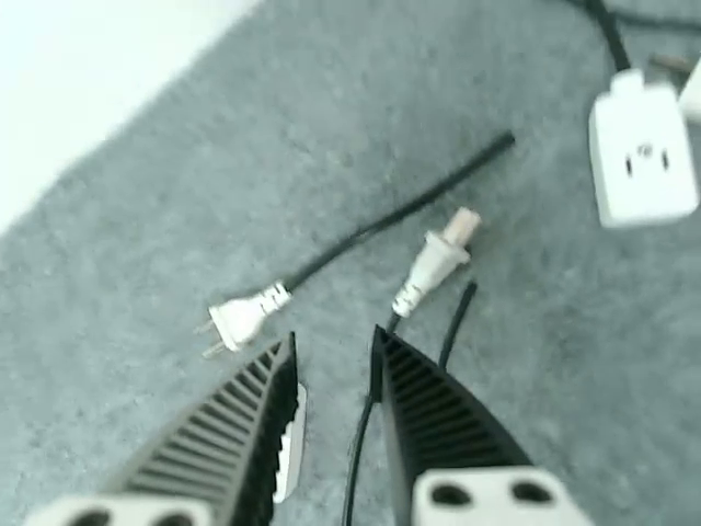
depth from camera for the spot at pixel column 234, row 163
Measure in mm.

266 millimetres

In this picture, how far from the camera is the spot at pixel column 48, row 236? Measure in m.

0.30 metres

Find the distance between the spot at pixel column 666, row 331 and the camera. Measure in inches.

8 inches

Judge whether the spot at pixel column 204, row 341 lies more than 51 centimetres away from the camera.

no

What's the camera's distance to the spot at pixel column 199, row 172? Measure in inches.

11 inches

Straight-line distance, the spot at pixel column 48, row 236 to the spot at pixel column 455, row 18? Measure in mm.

259 millimetres

